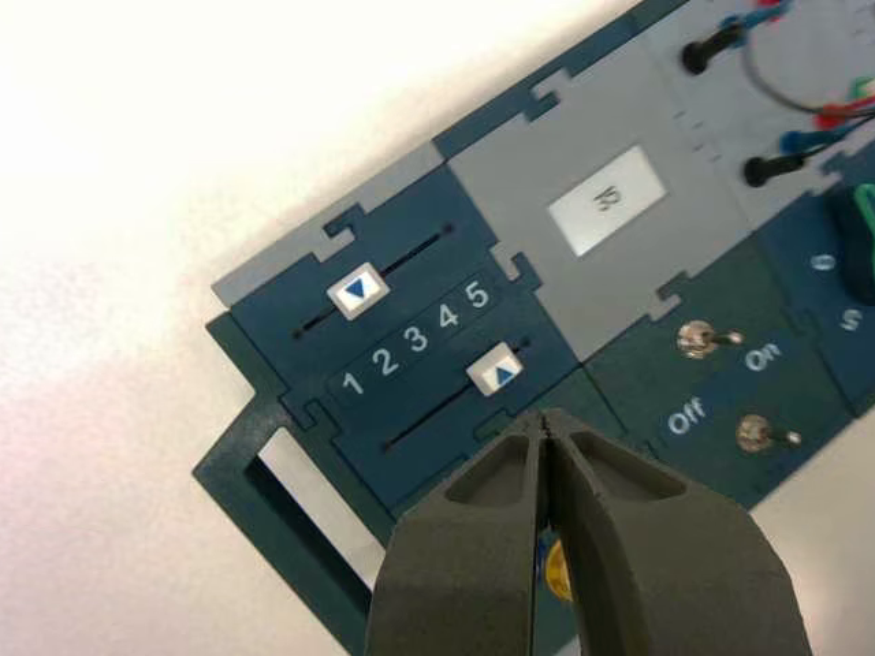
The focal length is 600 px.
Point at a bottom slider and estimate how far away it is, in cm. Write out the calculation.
Position in the image: (495, 369)
Opposite edges: (475, 384), (514, 355)
Size in the image = sqrt((514 - 475)^2 + (384 - 355)^2) = 49 px
Physical size ≈ 2.0 cm
Distance from the camera = focal length * physical size / size in the image = 600 * 2.0 / 49 = 24.5 cm
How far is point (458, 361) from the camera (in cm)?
24.2
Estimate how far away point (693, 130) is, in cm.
26.0
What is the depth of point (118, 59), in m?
0.280
